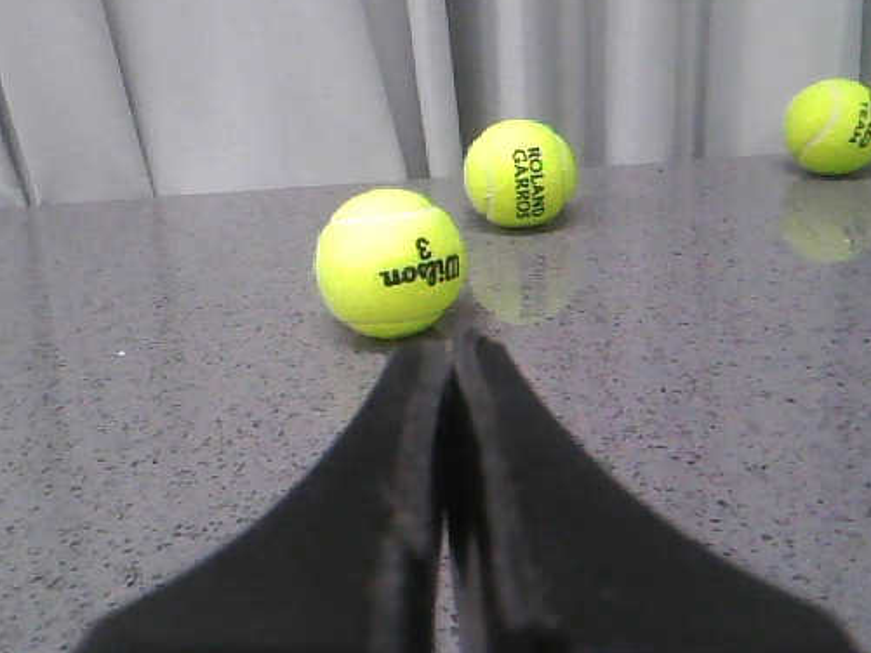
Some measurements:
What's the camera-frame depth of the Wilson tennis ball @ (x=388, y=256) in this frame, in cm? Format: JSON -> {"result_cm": 36.1}
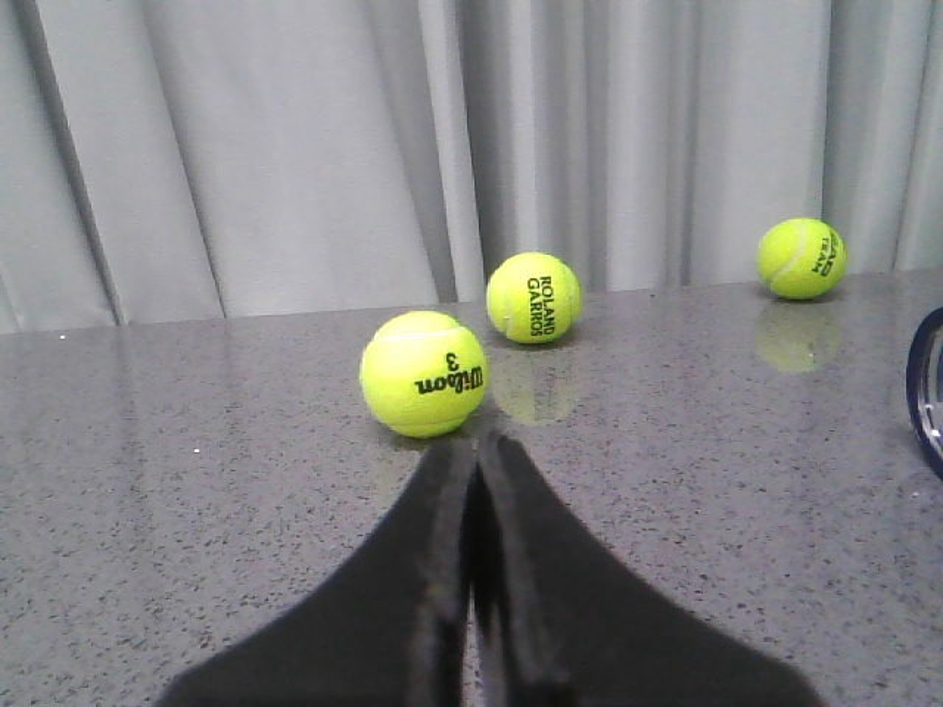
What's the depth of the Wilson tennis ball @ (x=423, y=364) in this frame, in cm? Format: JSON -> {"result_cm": 36.1}
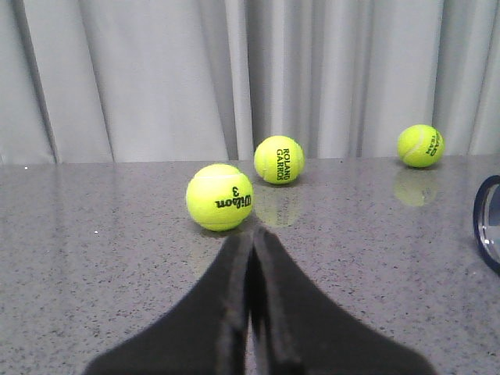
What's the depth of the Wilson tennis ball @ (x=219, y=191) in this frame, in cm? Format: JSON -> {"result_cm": 36.1}
